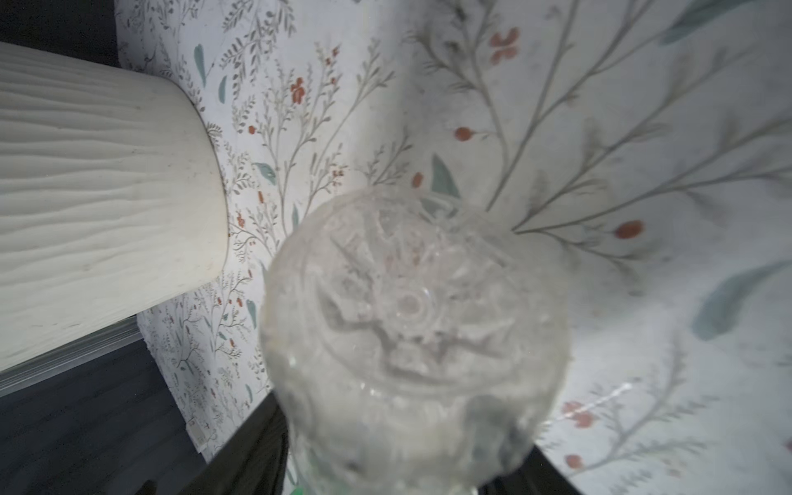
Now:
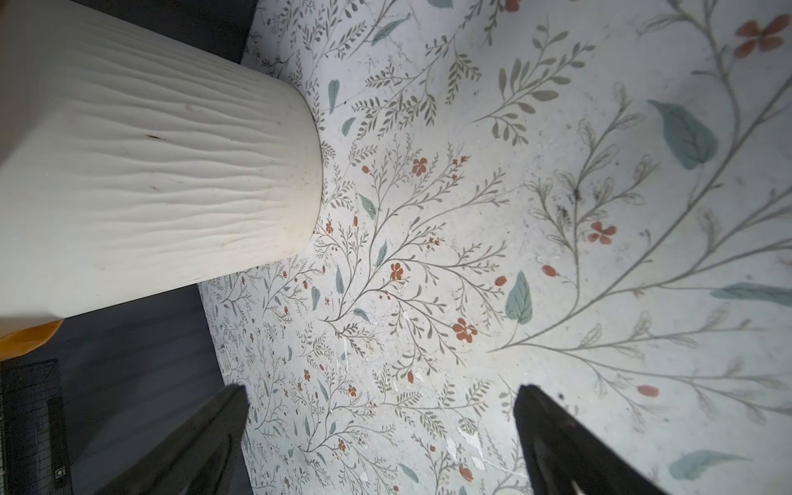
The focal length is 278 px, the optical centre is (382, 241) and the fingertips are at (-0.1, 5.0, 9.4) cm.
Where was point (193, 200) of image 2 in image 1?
[12, 209]
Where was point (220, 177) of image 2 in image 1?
[49, 174]
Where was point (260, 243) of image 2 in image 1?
[151, 259]
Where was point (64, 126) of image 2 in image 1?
out of view
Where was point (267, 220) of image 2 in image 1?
[150, 226]
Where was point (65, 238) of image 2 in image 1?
out of view
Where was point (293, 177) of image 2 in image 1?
[172, 167]
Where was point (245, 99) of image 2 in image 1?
[81, 83]
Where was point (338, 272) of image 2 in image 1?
[263, 269]
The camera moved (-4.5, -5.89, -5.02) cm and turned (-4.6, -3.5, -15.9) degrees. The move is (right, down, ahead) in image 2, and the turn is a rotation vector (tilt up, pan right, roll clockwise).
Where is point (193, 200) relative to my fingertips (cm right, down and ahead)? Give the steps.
Match in image 1: (12, 209)
Lens distortion: small
Corrected for the turn = (12, 209) rotated by (4.6, 3.5, 15.9) degrees = (71, 96)
Parallax in x = 71 - 193 = -122 px
Pixels from centre = 71 - 382 = -311 px
Depth = (focal length · move right - pixels from centre · move ahead) / parallax = (278 · (-4.5) - (-311) · (-5.02)) / (-122) = (-1251 - 1561.22) / (-122) = -2812.22 / (-122) = 23.1 cm
Right of the camera ≈ -15.7 cm
Down from the camera ≈ -3.2 cm
Offset = (right, down, depth) - fingertips = (-15.7, -3.2, 23.1) - (-0.1, 5.0, 9.4) = (-15.6, -8.2, 13.7) cm
Between the fingers? no
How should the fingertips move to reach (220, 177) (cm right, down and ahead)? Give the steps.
Match in image 1: (49, 174)
Lens distortion: small
Corrected for the turn = (49, 174) rotated by (4.6, 3.5, 15.9) degrees = (109, 71)
Parallax in x = 109 - 220 = -111 px
Pixels from centre = 109 - 382 = -273 px
Depth = (focal length · move right - pixels from centre · move ahead) / parallax = (278 · (-4.5) - (-273) · (-5.02)) / (-111) = (-1251 - 1370.46) / (-111) = -2621.46 / (-111) = 23.6 cm
Right of the camera ≈ -13.7 cm
Down from the camera ≈ -5.1 cm
Offset = (right, down, depth) - fingertips = (-13.7, -5.1, 23.6) - (-0.1, 5.0, 9.4) = (-13.6, -10.1, 14.2) cm
Between the fingers? no
